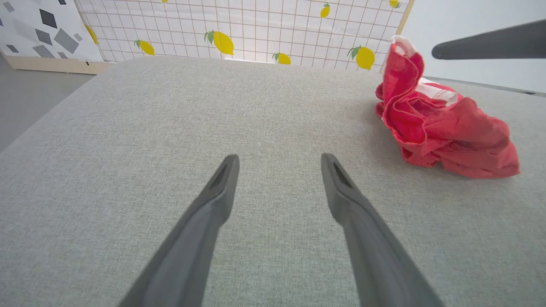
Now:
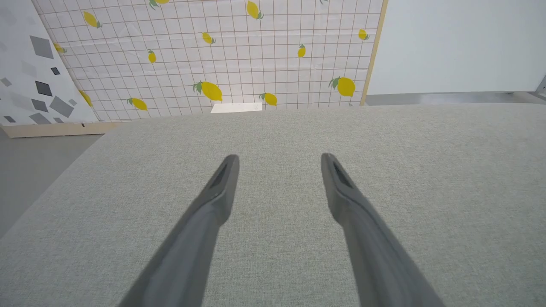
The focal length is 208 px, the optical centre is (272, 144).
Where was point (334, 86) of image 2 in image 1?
[353, 55]
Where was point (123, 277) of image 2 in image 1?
[122, 196]
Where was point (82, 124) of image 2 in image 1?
[87, 63]
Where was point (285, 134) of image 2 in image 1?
[300, 86]
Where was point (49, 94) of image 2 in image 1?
[54, 25]
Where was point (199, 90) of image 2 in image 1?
[211, 40]
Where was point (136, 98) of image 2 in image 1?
[144, 40]
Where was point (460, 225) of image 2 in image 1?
[470, 195]
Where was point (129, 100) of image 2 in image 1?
[136, 42]
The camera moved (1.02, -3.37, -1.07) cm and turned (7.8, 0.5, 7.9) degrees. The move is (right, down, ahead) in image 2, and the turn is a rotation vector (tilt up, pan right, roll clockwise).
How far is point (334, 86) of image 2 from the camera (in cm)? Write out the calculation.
In image 1: (353, 55)
Lens distortion: small
Without the rotation = (353, 55) rotated by (-7.8, -0.5, -7.9) degrees = (337, 78)
Shift in y = 78 − 86 = -8 px, too small to triangulate
Depth ≈ 91.9 cm
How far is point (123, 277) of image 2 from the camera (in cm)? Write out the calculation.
In image 1: (122, 196)
Lens distortion: too large to triangulate
Depth ≈ 18.5 cm
